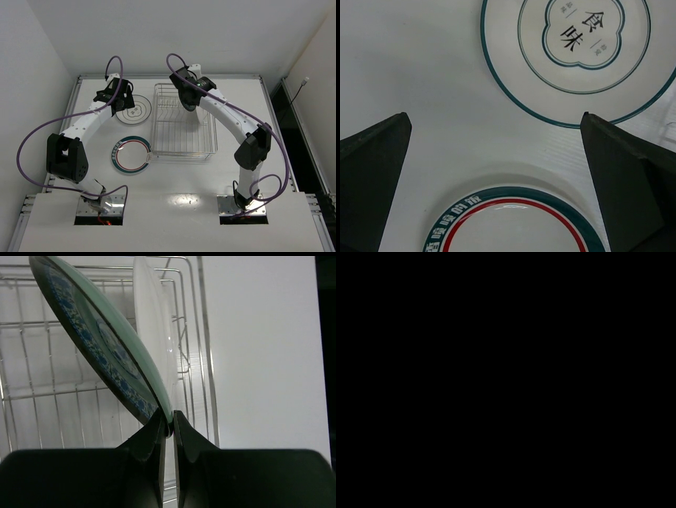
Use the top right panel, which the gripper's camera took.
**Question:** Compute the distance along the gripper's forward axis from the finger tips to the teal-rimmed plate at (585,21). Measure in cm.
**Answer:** roughly 15.4 cm

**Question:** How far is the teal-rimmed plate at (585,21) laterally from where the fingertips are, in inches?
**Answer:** right by 3.5 in

